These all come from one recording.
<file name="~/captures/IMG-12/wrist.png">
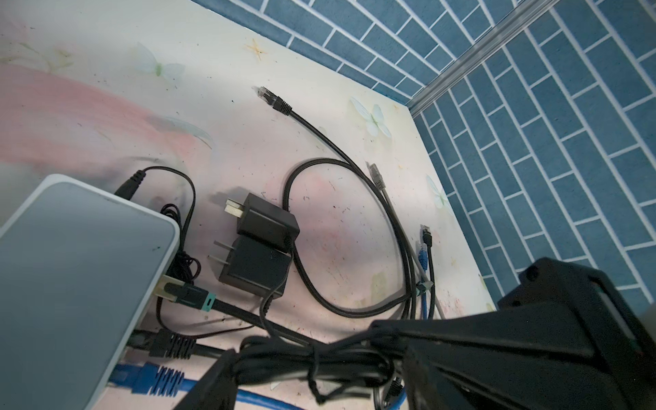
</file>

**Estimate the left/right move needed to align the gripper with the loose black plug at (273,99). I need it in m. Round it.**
left by 0.05

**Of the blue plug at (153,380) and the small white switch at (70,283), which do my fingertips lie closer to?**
blue plug

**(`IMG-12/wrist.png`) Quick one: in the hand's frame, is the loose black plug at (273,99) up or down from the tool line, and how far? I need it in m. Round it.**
up by 0.09

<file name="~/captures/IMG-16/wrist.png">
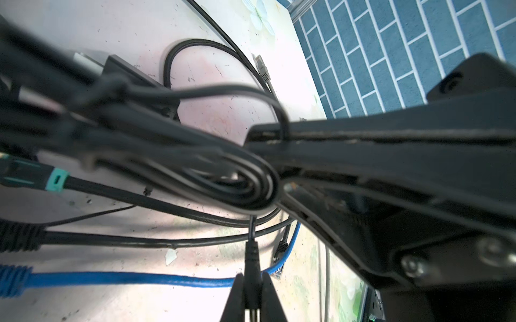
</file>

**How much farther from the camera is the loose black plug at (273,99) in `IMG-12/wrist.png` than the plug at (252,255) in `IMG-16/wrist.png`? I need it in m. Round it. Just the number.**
0.20

